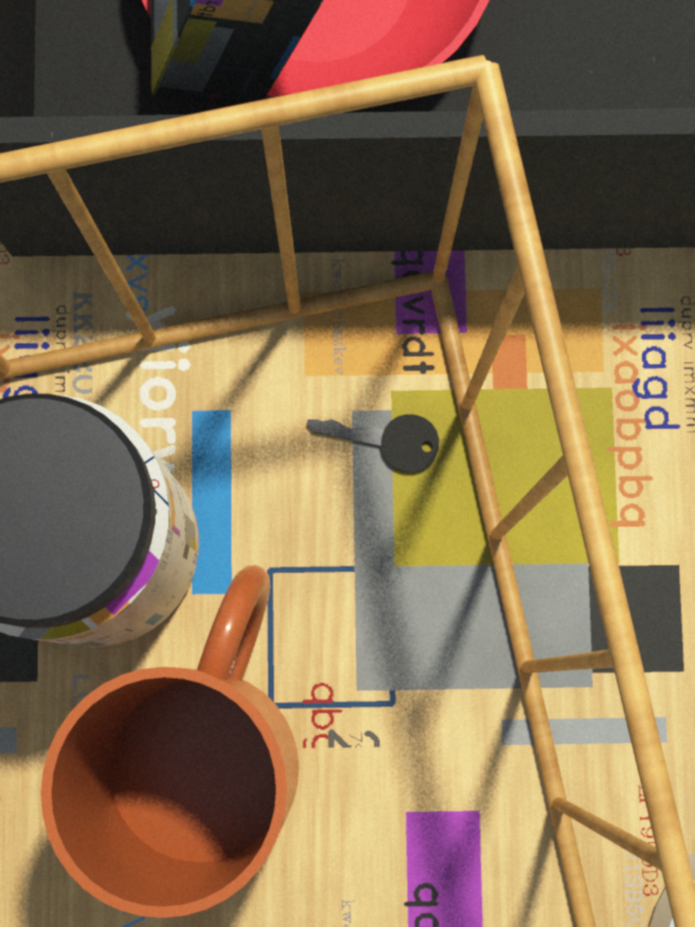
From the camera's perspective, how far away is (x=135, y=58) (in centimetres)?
57.8

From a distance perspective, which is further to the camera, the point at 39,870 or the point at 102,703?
the point at 39,870

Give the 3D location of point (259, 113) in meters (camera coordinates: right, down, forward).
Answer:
(-0.021, -0.084, 0.368)

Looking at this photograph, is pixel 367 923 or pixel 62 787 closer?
pixel 62 787

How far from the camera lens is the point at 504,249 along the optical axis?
57.0 cm

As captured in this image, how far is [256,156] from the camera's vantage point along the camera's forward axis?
46.6cm

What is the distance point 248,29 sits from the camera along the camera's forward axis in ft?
1.559

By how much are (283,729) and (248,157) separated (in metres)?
0.184

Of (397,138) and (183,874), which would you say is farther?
(183,874)

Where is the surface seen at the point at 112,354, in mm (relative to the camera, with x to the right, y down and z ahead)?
(-86, -40, 560)

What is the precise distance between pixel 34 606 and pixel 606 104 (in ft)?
0.961

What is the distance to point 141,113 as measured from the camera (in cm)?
57.5

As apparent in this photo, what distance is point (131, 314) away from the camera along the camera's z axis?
0.516 meters

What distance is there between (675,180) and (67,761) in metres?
0.264

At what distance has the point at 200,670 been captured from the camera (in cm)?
45.5

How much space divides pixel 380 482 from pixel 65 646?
12.8cm

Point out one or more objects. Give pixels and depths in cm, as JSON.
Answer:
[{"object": "mug", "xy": [175, 774], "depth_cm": 54.0}]

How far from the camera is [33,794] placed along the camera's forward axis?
0.543m
